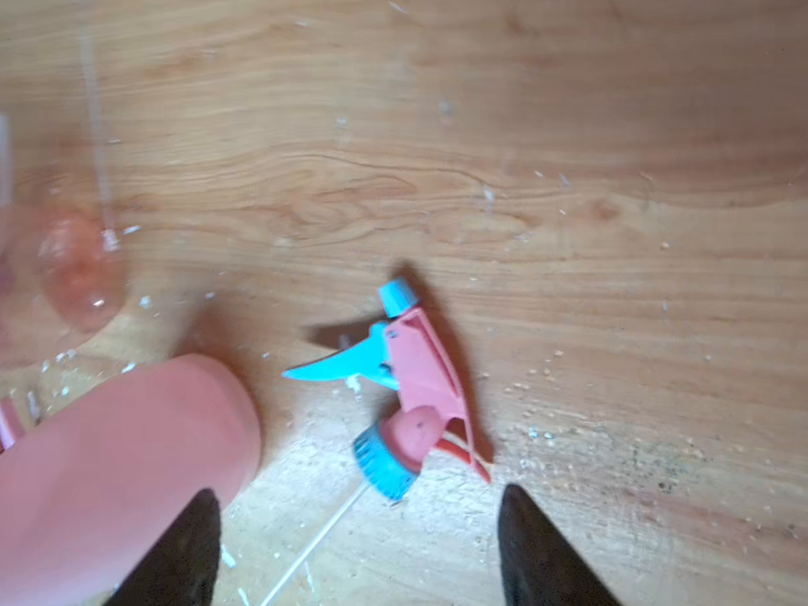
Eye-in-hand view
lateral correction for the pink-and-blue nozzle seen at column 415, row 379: Right.
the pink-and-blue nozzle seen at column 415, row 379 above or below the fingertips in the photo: Above.
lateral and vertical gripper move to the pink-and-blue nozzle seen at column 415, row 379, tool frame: Right by 2 centimeters, then down by 5 centimeters.
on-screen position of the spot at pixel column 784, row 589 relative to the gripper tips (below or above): Below.
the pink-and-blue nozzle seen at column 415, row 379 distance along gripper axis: 10 centimeters.
